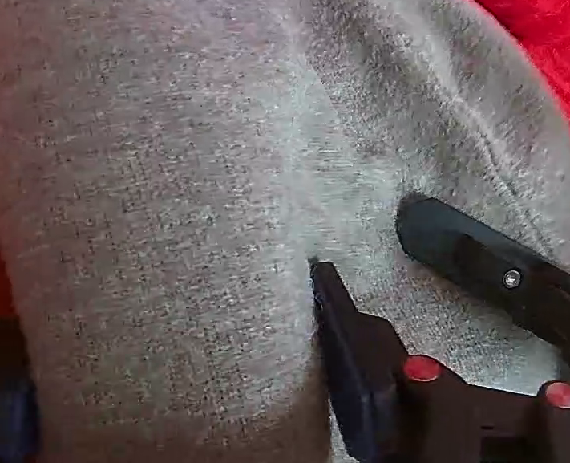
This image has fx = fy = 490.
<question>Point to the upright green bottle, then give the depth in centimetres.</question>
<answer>not found</answer>
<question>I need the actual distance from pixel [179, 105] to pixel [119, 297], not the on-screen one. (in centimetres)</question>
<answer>approx. 3.7 cm</answer>
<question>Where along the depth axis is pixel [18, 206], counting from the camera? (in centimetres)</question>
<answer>approx. 7.9 cm</answer>
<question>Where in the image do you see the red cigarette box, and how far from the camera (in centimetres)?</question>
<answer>no red cigarette box in this image</answer>
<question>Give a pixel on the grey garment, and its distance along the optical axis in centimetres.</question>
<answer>[191, 159], 8.9 cm</answer>
